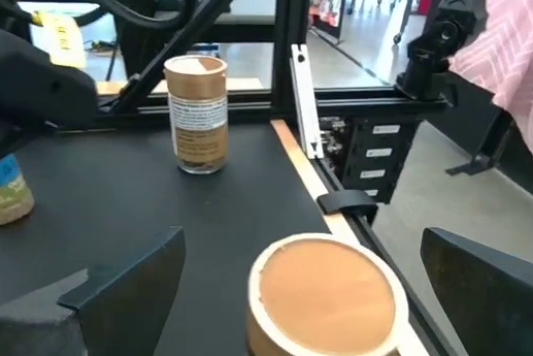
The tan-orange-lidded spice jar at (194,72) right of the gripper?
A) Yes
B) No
B
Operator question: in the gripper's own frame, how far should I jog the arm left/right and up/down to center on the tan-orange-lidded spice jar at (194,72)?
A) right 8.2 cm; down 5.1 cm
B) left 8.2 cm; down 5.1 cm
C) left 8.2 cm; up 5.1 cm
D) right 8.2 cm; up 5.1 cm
C
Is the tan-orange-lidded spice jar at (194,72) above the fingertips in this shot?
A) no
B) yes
B
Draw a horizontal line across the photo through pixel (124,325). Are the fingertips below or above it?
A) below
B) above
B
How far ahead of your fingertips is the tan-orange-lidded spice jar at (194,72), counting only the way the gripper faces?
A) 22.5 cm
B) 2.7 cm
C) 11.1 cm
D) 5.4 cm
A
